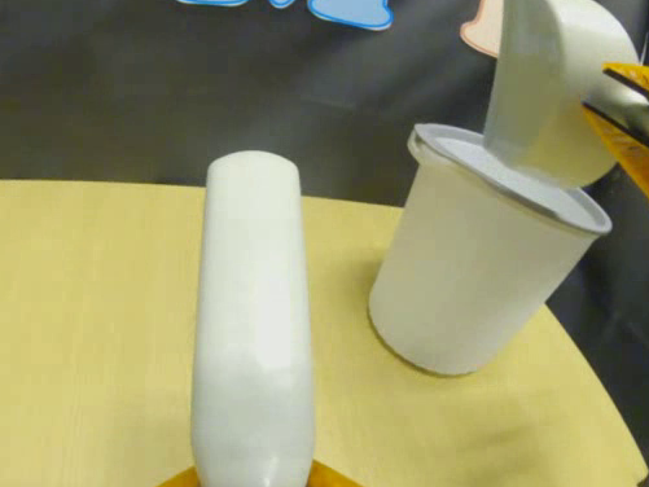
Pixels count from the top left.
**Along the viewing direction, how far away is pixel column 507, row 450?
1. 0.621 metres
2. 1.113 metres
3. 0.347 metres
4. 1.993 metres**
3

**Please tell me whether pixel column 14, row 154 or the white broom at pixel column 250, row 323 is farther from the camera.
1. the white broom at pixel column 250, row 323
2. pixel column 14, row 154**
2

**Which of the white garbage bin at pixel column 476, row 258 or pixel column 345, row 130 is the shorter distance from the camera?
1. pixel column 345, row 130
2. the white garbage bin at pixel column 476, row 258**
2

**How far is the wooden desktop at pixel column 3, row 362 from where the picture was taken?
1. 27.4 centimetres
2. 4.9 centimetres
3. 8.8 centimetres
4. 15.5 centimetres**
1

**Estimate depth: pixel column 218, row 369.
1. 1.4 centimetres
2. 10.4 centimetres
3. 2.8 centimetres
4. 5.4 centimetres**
2

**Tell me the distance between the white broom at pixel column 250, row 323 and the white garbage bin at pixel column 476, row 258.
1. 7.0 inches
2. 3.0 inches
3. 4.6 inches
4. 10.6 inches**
4

